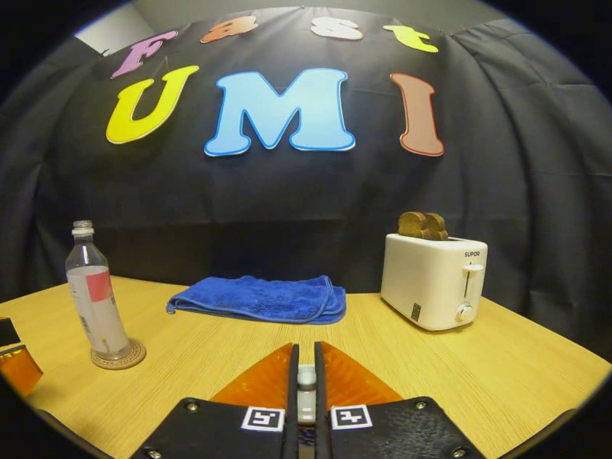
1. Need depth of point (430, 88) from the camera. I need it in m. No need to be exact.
around 0.52 metres
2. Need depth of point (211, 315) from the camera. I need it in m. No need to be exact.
around 0.39 metres
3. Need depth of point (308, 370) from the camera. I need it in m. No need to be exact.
around 0.10 metres
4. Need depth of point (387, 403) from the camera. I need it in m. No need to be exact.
around 0.06 metres
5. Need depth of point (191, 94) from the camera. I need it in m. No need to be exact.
around 0.49 metres
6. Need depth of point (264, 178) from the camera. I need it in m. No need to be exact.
around 0.51 metres
